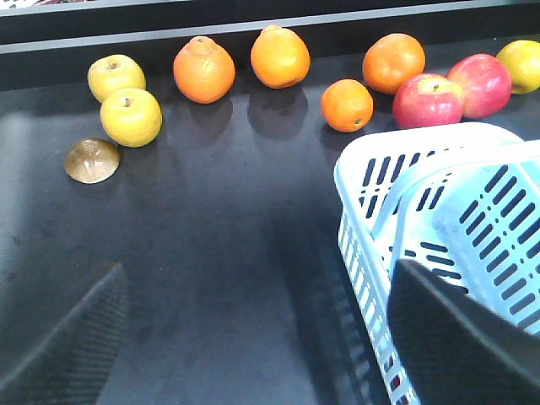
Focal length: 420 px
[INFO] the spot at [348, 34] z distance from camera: 724 millimetres
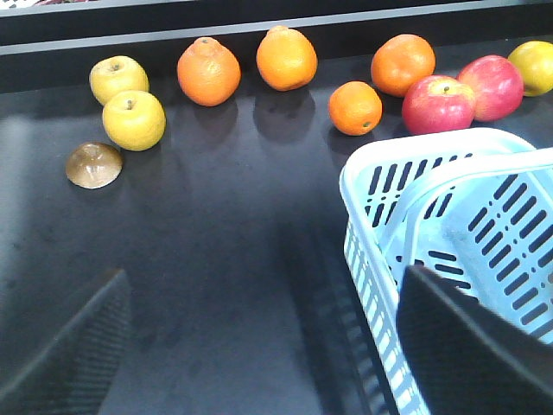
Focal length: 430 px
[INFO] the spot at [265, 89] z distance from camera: 702 millimetres
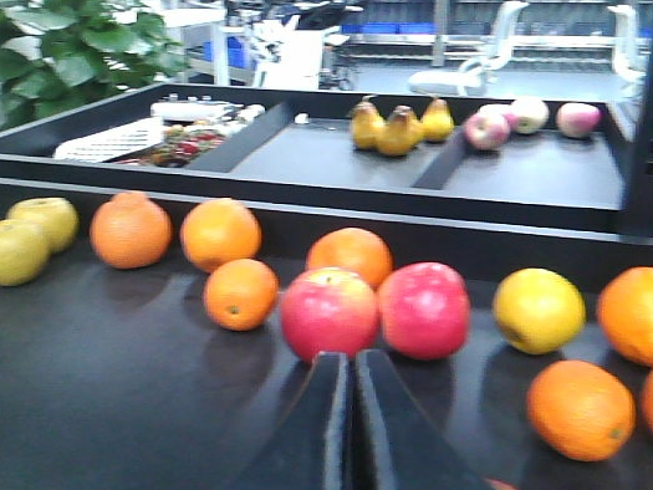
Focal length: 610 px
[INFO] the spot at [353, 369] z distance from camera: 115 millimetres
